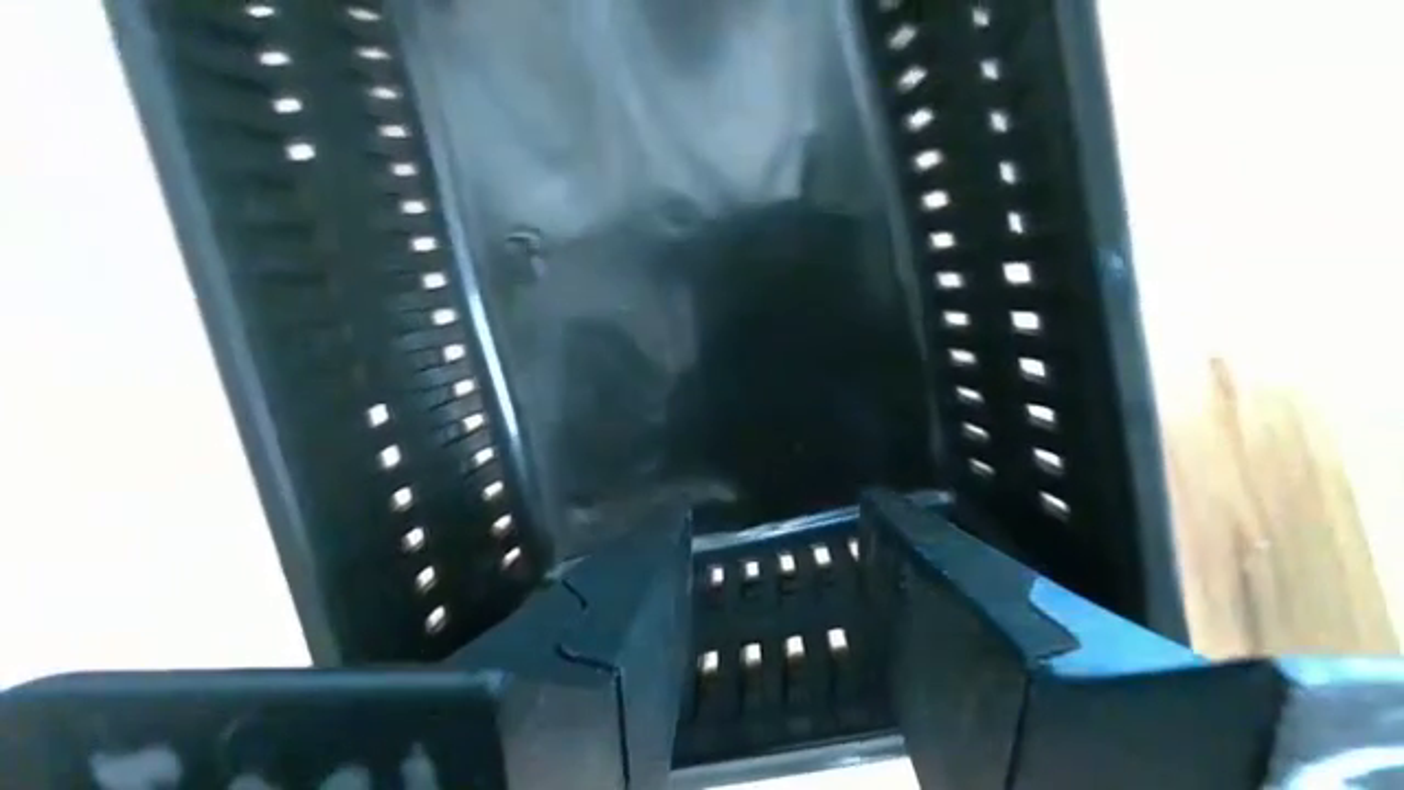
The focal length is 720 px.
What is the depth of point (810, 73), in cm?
15.6
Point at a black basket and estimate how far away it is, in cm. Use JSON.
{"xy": [474, 402], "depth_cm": 15.8}
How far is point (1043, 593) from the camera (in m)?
0.072
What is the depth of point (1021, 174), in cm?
11.6
